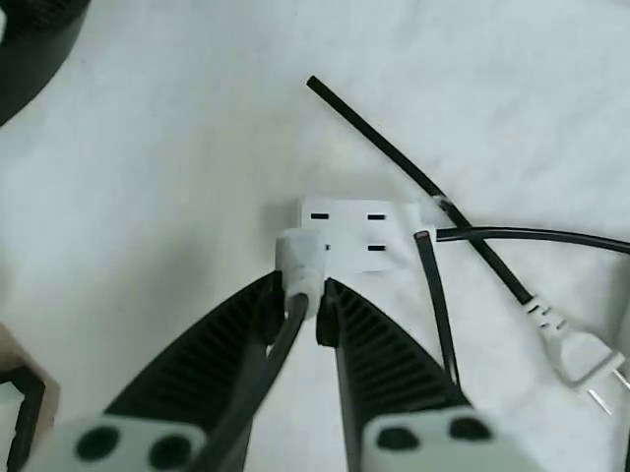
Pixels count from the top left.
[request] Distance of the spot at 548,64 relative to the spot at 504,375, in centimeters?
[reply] 14.0
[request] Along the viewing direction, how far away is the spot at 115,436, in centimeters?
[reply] 7.3
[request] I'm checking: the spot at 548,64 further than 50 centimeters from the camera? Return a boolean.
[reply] false
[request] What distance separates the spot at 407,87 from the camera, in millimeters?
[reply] 203
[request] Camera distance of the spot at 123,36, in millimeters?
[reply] 210
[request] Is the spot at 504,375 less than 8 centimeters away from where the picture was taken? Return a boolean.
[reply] false
